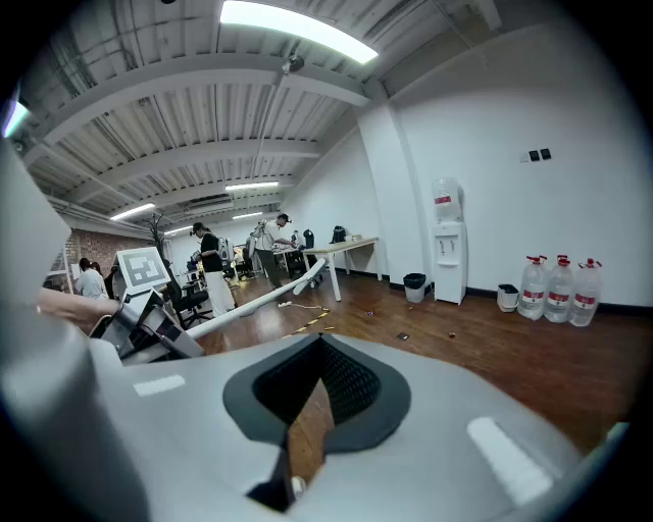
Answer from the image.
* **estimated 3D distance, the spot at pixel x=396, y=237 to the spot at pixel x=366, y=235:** 80 cm
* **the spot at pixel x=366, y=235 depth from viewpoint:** 265 cm
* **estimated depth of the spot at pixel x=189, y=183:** 291 cm
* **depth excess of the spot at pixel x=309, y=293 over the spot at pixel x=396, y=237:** 80 cm
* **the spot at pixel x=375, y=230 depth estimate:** 246 cm
